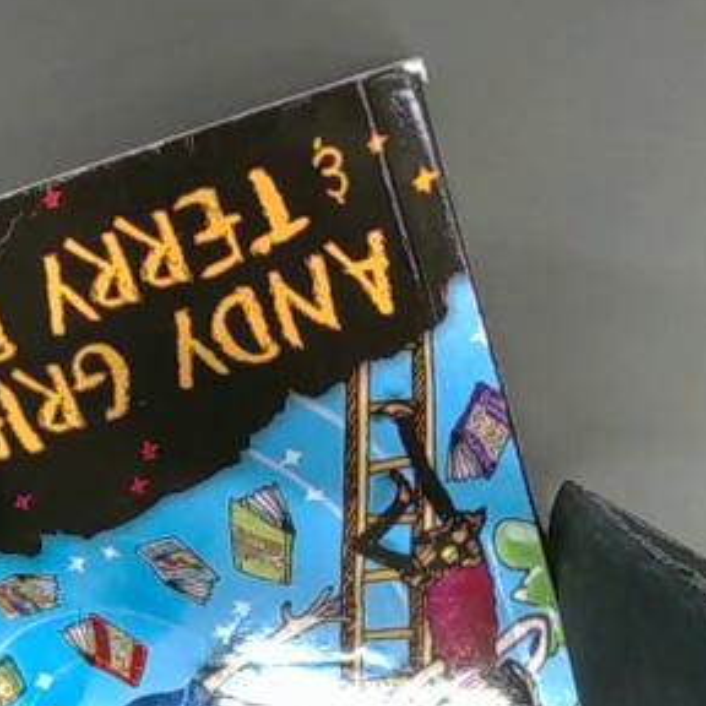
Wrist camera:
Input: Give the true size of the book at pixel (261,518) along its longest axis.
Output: about 14 millimeters
